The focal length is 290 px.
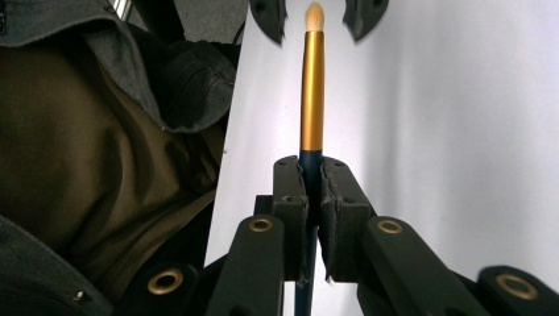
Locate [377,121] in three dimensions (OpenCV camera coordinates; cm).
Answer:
(7.1, -2.6, 20.6)

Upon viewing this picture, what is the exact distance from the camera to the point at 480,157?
0.187 m

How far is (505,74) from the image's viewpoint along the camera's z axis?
0.660 ft

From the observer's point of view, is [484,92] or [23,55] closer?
[484,92]

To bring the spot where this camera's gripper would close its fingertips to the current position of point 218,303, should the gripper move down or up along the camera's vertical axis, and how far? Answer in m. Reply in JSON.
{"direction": "down", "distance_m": 0.018}

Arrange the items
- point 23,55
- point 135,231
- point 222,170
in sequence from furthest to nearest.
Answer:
point 135,231 > point 23,55 > point 222,170

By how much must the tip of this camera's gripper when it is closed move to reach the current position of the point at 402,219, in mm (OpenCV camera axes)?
(70, 33, 71)

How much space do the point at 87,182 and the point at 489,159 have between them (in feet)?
1.105

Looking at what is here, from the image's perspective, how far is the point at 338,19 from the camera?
0.238 m

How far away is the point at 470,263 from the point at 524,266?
0.093ft

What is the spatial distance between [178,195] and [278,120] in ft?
0.556

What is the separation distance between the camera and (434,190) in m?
0.186

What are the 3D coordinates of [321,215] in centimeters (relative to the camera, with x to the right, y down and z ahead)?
(1.2, 1.7, 8.4)

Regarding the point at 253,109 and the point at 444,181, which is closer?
the point at 444,181

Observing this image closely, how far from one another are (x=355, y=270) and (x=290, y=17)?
22.7 centimetres

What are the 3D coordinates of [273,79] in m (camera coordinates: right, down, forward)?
(-0.005, -0.063, 0.231)

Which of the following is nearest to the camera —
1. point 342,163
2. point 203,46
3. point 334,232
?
point 334,232

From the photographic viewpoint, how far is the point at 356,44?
0.228 m

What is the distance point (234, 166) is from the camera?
0.703 feet

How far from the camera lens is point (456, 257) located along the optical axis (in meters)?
0.172

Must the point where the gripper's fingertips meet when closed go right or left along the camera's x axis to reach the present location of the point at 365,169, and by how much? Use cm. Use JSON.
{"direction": "right", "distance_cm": 5.1}

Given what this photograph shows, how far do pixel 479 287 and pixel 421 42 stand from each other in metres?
0.213

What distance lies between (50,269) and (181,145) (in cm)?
16.1

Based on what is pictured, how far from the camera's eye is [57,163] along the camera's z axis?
0.264 meters

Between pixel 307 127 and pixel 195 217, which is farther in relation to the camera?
pixel 195 217

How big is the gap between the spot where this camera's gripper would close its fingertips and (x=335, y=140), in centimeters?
10.2

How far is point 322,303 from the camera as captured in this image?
0.579 feet
